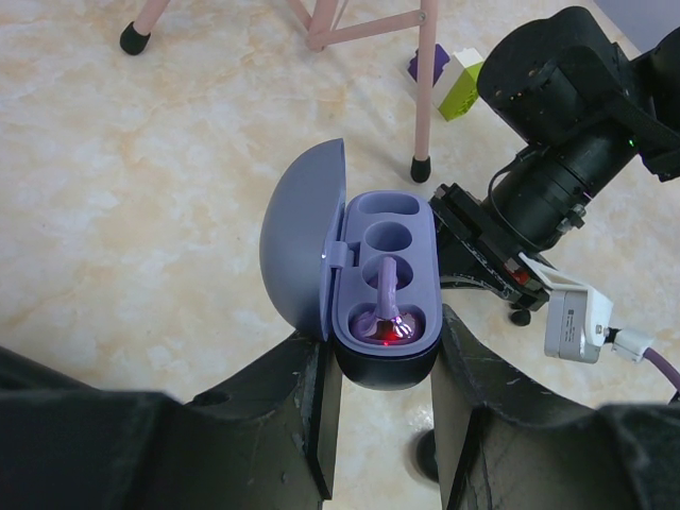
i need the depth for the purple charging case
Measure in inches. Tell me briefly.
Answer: Roughly 4.2 in from the viewpoint.
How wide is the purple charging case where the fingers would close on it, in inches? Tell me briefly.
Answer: Close to 2.1 in.
